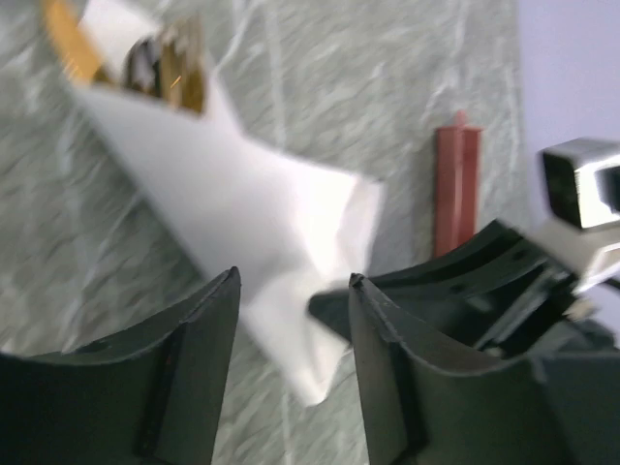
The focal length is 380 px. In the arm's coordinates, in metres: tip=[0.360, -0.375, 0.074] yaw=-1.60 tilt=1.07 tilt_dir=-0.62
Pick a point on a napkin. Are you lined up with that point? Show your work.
Napkin: at (272, 213)
Spot straight below the gripper: (220, 265)
Error right in the image ≈ 0.028 m
Error up in the image ≈ 0.025 m
Image right, in the arm's axes = (cos(yaw), sin(yaw)) = (cos(-1.60), sin(-1.60)) = (-0.029, -1.000)
Image up, in the arm's axes = (-sin(yaw), cos(yaw)) = (1.000, -0.029)
Move = error right * image right + error up * image up = 0.028 * (-0.029, -1.000) + 0.025 * (1.000, -0.029) = (0.024, -0.029) m
New position = tip + move = (0.360, -0.375) + (0.024, -0.029) = (0.384, -0.404) m
Length of the move = sqrt(0.024^2 + (-0.029)^2) = 0.038 m
Lined up (within 0.02 m)? 0.038 >= 0.02, so no
